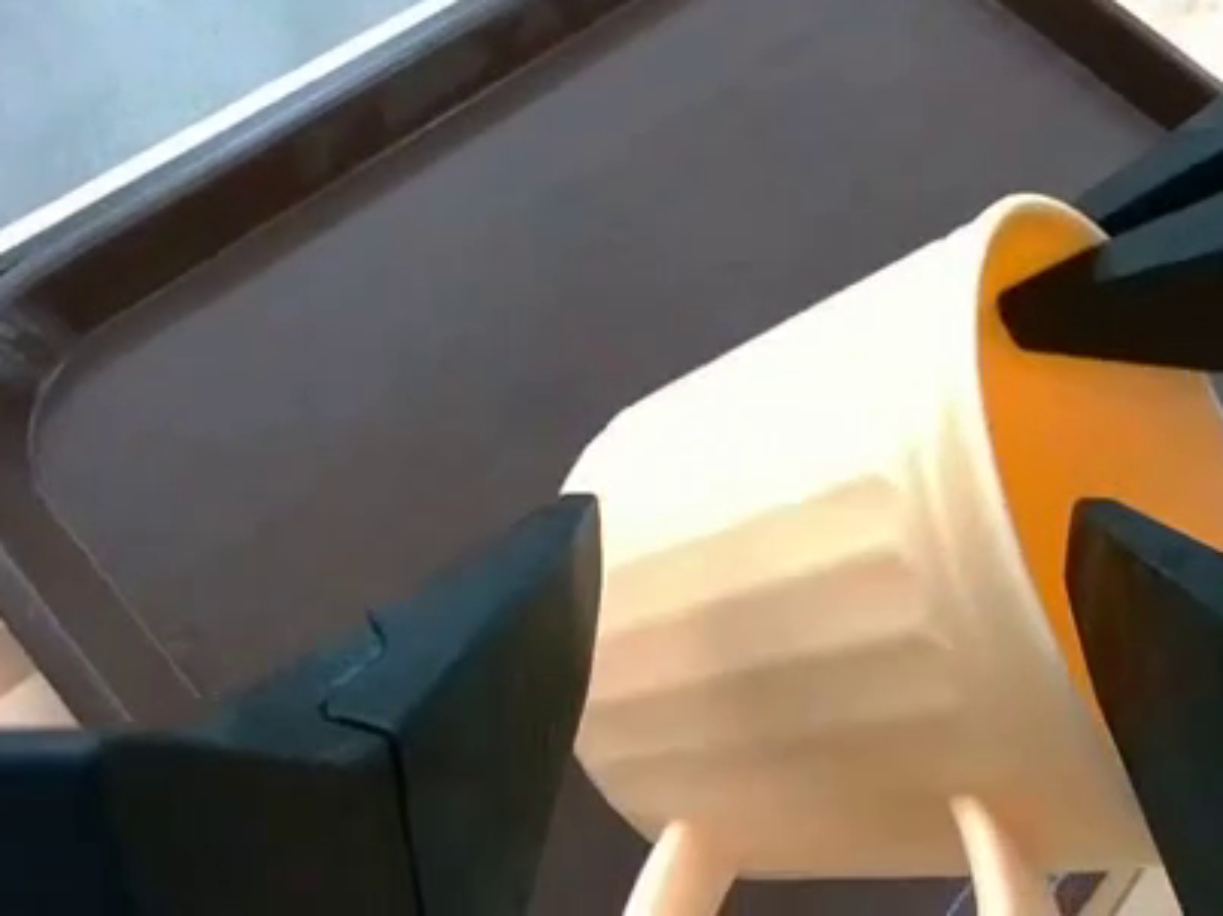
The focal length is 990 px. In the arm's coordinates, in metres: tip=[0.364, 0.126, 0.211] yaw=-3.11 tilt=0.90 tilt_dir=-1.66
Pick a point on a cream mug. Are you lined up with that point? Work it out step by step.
Cream mug: at (842, 580)
Going straight down, the gripper lands at: (849, 550)
Offset right in the image ≈ -0.002 m
Offset up in the image ≈ -0.004 m
Image right, in the arm's axes = (cos(yaw), sin(yaw)) = (cos(-3.11), sin(-3.11)) = (-1.000, -0.032)
Image up, in the arm's axes = (-sin(yaw), cos(yaw)) = (0.032, -1.000)
Move = offset right · image right + offset up · image up = -0.002 · (-1.000, -0.032) + (-0.004) · (0.032, -1.000) = (0.002, 0.004) m
Target = tip + move = (0.364, 0.126) + (0.002, 0.004) = (0.366, 0.130) m
Length of the move = √(0.002² + 0.004²) = 0.004 m
Lined up (within 0.02 m)? 0.004 < 0.02, so yes
